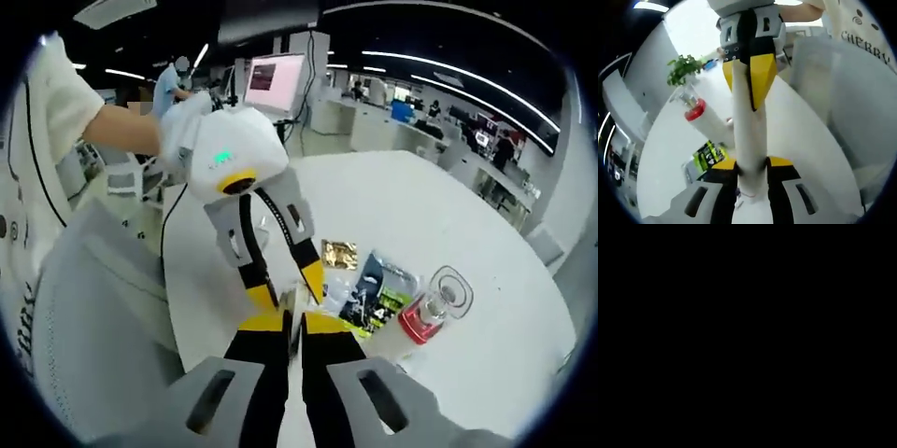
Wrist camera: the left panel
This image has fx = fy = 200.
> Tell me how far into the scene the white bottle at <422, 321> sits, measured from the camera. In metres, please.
It's 0.115 metres away.
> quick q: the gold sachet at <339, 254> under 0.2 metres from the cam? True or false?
false
